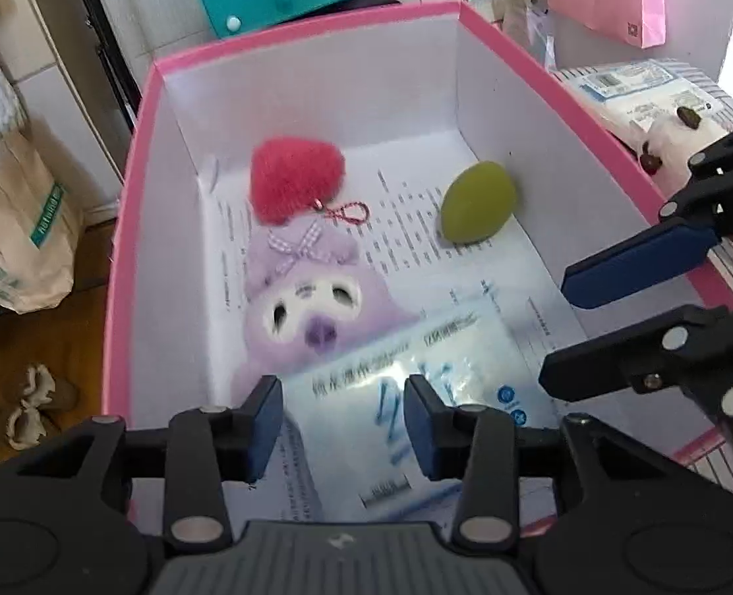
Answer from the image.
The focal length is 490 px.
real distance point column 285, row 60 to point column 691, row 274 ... 257 mm.
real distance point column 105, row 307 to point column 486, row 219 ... 1117 mm.
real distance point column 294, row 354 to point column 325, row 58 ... 191 mm.
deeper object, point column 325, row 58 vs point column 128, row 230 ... Point column 325, row 58.
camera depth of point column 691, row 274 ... 151 mm.
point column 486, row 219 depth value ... 277 mm.
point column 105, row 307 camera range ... 1121 mm.
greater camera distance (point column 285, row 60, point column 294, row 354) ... Point column 285, row 60.
